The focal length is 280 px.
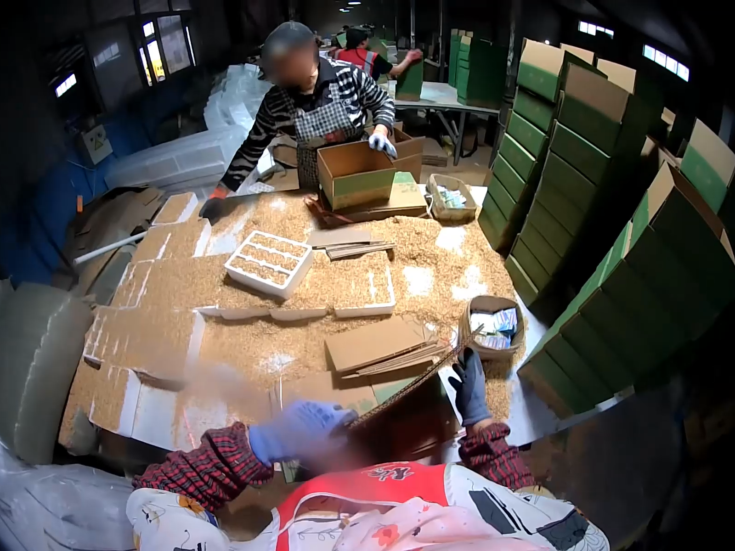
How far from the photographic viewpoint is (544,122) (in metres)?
0.637

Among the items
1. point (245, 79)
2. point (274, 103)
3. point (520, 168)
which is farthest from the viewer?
point (245, 79)

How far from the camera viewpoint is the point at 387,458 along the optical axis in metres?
0.540

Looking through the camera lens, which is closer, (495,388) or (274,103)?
(495,388)

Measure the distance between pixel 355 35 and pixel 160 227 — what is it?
1.876 m

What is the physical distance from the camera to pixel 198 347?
30.48 inches

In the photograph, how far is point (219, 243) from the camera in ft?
3.562

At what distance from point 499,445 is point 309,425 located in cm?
33.4

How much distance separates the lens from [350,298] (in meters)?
0.846

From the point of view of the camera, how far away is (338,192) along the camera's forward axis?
1.011 m

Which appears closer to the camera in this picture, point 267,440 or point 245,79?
point 267,440

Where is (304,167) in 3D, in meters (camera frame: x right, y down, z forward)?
(-0.289, -0.513, 1.244)

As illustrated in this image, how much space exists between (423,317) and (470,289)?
225mm

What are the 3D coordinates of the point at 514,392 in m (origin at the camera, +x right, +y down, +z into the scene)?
(0.459, 0.353, 0.729)

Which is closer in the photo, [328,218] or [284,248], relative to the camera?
[284,248]

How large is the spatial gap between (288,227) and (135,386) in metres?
0.875

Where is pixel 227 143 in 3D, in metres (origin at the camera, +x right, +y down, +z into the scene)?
(-1.152, -1.128, 1.975)

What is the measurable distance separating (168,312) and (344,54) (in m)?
2.139

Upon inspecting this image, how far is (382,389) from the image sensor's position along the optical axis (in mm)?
698

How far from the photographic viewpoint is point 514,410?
0.691m

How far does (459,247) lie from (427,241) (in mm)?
145

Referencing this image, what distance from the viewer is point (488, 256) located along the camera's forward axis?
103.2 centimetres

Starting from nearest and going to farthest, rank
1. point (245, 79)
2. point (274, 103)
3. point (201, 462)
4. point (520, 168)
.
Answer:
point (201, 462)
point (520, 168)
point (274, 103)
point (245, 79)
